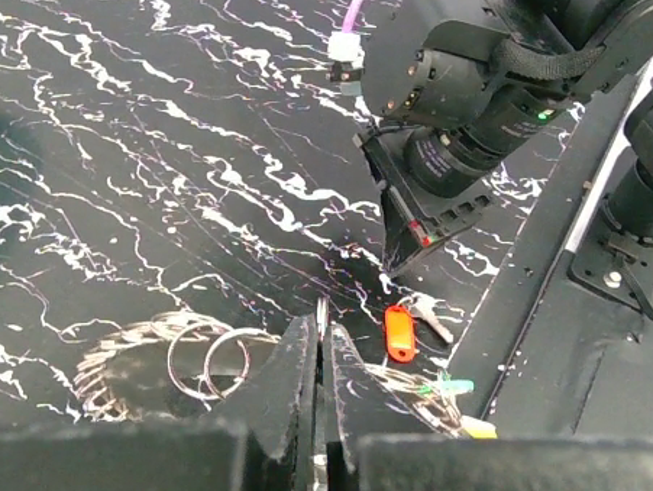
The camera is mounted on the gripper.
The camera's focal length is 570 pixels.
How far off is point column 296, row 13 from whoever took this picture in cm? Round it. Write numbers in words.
Seventy centimetres
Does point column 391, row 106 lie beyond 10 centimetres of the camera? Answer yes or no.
Yes
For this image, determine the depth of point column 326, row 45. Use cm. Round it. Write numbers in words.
Sixty-seven centimetres
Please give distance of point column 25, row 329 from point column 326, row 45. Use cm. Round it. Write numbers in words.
Forty-five centimetres
